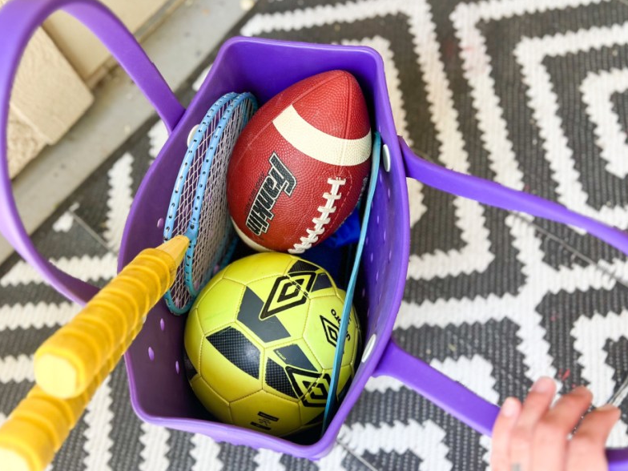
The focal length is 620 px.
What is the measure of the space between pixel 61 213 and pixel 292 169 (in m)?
0.55

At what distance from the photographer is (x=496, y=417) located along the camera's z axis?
0.61 m

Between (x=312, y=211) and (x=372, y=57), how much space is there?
0.20 meters

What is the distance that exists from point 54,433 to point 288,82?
551 millimetres

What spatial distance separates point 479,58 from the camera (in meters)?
1.17

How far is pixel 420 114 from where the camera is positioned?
113 cm

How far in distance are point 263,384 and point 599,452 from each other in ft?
1.16

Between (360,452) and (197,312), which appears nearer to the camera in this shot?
(197,312)

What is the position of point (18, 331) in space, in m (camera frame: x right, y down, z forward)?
(-0.49, 0.16, 1.02)

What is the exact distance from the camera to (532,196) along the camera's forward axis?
61 cm

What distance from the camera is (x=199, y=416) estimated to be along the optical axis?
79cm

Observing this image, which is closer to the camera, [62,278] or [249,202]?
[62,278]

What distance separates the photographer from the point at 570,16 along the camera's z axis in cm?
119

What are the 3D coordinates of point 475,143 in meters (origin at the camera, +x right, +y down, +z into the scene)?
(0.29, -0.16, 1.11)

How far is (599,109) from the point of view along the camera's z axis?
3.70 feet

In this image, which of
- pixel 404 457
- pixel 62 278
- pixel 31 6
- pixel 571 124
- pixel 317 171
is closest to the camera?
pixel 31 6

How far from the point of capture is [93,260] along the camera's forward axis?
1054 millimetres

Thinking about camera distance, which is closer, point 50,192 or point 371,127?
point 371,127

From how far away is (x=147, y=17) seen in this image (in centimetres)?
117

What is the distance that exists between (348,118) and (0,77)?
0.39m

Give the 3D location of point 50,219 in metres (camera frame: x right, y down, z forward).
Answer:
(-0.47, -0.03, 1.08)

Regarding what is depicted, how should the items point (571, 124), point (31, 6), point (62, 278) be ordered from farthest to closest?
point (571, 124) > point (62, 278) > point (31, 6)

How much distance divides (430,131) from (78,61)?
0.64m
